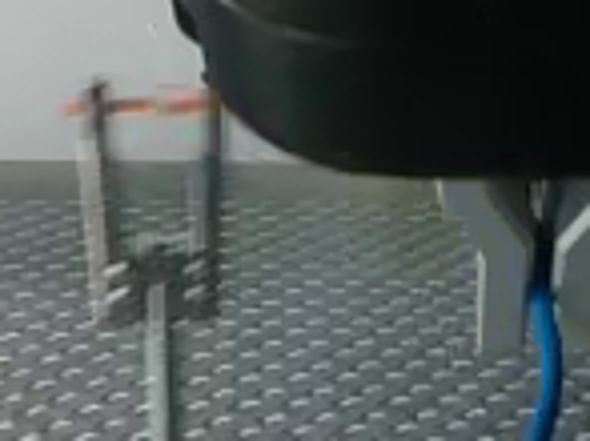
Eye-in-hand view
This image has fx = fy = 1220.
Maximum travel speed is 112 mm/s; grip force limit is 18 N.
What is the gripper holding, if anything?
Nothing clearly visible in its grip.
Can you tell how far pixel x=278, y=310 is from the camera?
560 mm
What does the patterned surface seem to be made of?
It seems to be made of grey metal.
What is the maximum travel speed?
112 mm/s
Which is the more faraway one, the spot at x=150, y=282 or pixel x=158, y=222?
pixel x=158, y=222
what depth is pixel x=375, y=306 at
563 mm
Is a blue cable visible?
Yes, on the right.
